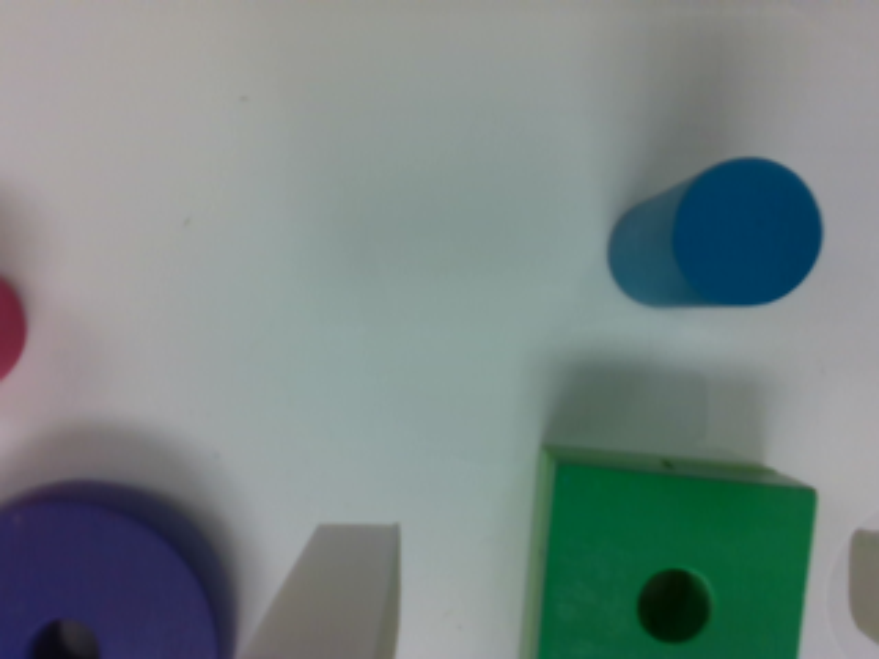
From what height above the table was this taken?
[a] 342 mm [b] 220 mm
[b] 220 mm
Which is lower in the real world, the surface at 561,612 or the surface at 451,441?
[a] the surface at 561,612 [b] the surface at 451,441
[b] the surface at 451,441
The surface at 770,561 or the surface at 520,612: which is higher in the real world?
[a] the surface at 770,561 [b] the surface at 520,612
[a] the surface at 770,561
